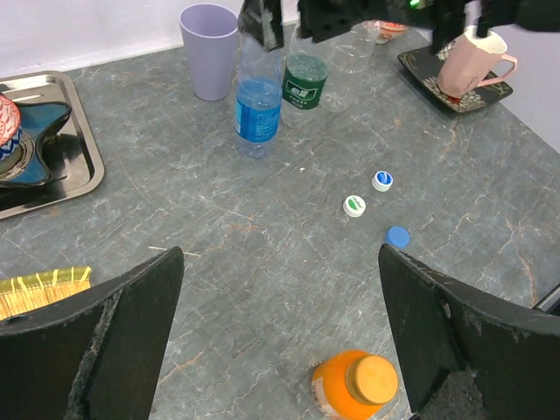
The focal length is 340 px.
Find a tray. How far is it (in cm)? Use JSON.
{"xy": [71, 155], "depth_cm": 48.9}
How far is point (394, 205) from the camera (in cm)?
53.6
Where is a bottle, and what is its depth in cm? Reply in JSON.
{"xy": [259, 78], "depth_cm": 41.4}
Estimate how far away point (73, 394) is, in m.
0.07
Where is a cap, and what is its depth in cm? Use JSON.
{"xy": [354, 206], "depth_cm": 50.9}
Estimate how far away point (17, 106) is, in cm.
47.3
